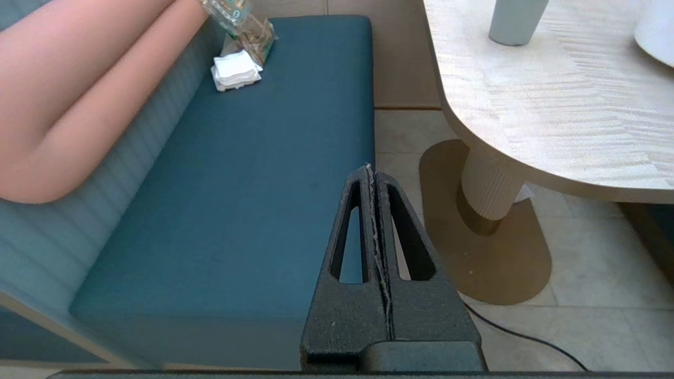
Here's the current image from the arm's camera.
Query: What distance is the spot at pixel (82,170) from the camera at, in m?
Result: 0.52 m from the camera.
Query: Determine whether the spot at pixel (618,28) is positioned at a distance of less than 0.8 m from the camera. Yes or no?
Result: Yes
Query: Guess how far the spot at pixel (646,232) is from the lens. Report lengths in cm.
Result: I'd say 114 cm.
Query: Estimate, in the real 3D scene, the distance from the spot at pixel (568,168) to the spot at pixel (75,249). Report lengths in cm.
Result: 68 cm or so.
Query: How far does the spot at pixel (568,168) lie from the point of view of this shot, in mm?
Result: Looks like 325 mm.
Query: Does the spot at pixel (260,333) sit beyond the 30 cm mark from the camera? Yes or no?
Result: Yes
